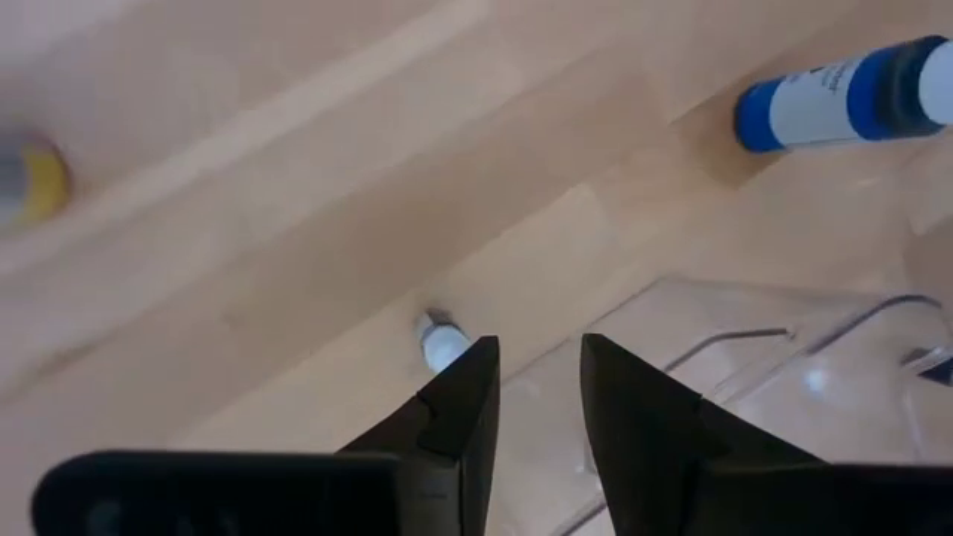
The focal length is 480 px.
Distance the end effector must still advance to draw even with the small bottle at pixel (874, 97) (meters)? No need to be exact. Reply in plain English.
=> The small bottle at pixel (874, 97) lies ahead of the gripper tips, along the gripper axis, by 0.11 m.
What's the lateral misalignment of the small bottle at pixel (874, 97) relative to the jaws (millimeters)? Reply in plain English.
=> Laterally, the small bottle at pixel (874, 97) lies away from the gripper tips by 148 mm right.
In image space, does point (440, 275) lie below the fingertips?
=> No.
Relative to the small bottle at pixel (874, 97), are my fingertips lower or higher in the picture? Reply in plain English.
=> The fingertips are lower in the picture.
